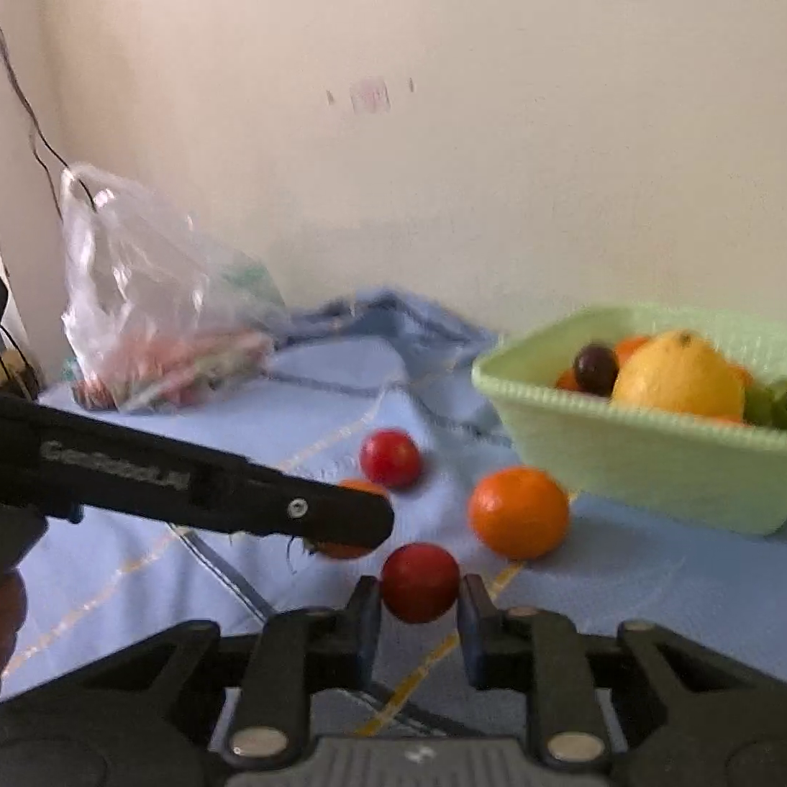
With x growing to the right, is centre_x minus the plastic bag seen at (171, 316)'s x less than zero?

no

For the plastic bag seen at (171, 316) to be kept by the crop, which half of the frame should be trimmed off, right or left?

right

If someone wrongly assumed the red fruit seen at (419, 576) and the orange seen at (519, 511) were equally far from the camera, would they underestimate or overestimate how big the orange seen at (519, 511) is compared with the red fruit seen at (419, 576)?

underestimate

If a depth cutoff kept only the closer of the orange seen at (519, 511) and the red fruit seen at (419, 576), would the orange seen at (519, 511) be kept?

no

